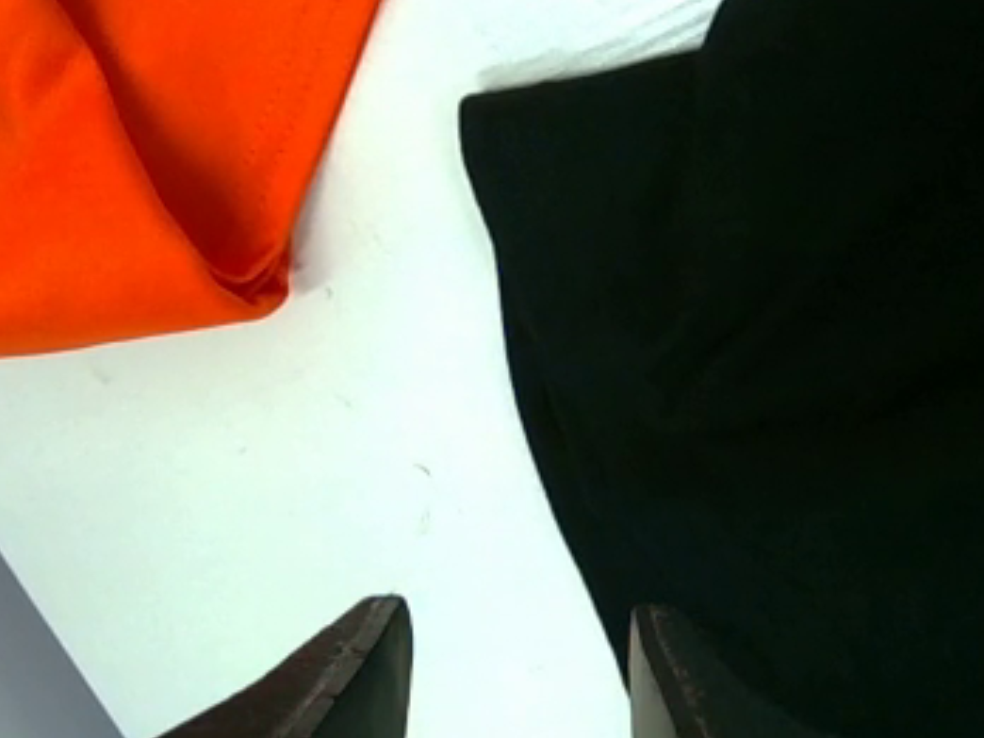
To move the orange t-shirt at pixel column 15, row 55 closer to the middle of the picture, which way would it have to go, right or left?
A: right
B: left

A

Is the orange t-shirt at pixel column 15, row 55 closest to the right or left edge of the photo?
A: right
B: left

B

